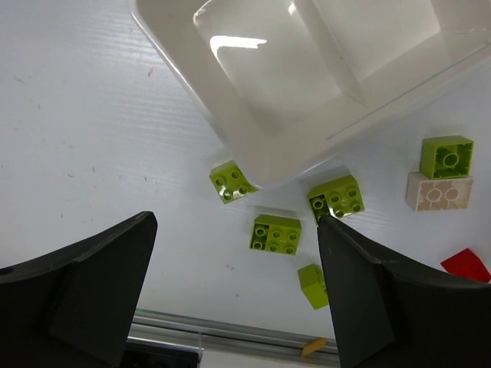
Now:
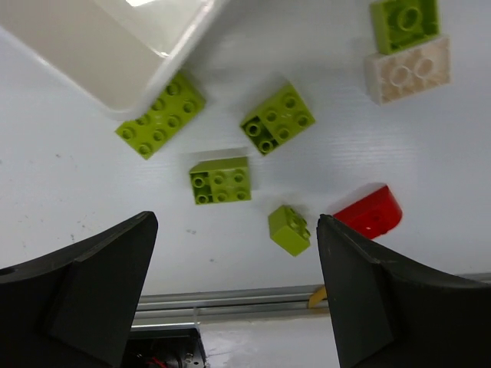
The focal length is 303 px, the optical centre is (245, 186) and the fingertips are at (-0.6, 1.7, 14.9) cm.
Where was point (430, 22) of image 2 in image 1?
[464, 166]
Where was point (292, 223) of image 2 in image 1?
[322, 281]
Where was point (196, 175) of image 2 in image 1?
[260, 225]
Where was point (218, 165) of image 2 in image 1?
[278, 222]
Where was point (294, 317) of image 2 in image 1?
[289, 361]
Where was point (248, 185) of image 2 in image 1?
[297, 244]
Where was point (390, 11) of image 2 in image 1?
[439, 151]
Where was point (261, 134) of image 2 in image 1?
[321, 208]
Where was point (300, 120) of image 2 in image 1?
[355, 207]
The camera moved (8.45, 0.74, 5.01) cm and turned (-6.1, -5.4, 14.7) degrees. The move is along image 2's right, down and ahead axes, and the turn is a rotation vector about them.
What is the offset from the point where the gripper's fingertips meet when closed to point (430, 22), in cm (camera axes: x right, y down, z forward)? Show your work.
Same point in image 1: (464, 166)
Lens distortion: small
Without the rotation = (464, 166) rotated by (6.1, 5.4, -14.7) degrees = (498, 66)
Disparity in x = 498 − 430 = 68 px
Pixels from centre = 498 − 245 = 253 px
Depth = (focal length × move right − pixels from centre × move ahead) ÷ disparity = (303 × 8.45 − 253 × 5.01) ÷ 68 = (2560.35 − 1267.53) ÷ 68 = 1292.82 ÷ 68 = 19.0 cm
Right of the camera ≈ 11.8 cm
Down from the camera ≈ -10.5 cm
Offset = (right, down, depth) − fingertips = (11.8, -10.5, 19.0) − (-0.6, 1.7, 14.9) = (12.4, -12.2, 4.1) cm
Is that point where the fingertips would close? no
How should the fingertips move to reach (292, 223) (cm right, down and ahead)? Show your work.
Same point in image 1: (322, 281)
Lens distortion: small
Without the rotation = (322, 281) rotated by (6.1, 5.4, -14.7) degrees = (369, 223)
Disparity in x = 369 − 292 = 77 px
Pixels from centre = 369 − 245 = 124 px
Depth = (focal length × move right − pixels from centre × move ahead) ÷ disparity = (303 × 8.45 − 124 × 5.01) ÷ 77 = (2560.35 − 621.24) ÷ 77 = 1939.11 ÷ 77 = 25.2 cm
Right of the camera = (x − centre x) × depth ÷ focal length = (292 − 245) × 25.2 ÷ 303 = 3.9 cm
Down from the camera = (y − centre y) × depth ÷ focal length = (223 − 186) × 25.2 ÷ 303 = 3.1 cm
Offset = (right, down, depth) − fingertips = (3.9, 3.1, 25.2) − (-0.6, 1.7, 14.9) = (4.5, 1.4, 10.3) cm
Is that point where the fingertips would close? no
